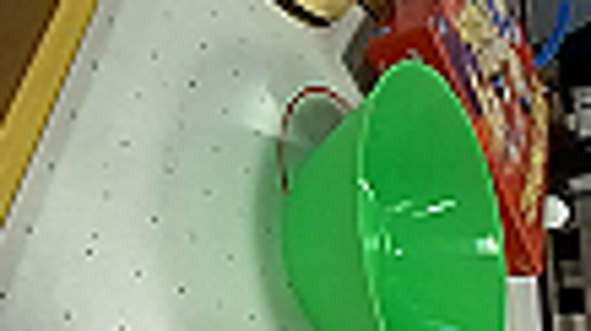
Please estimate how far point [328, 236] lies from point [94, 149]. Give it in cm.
Straight line: 11.5 centimeters.
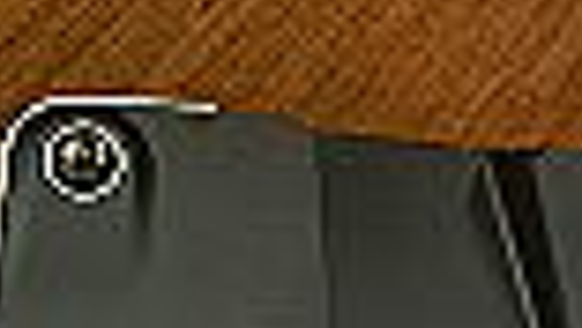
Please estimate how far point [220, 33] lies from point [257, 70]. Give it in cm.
Straight line: 6.4 centimeters.
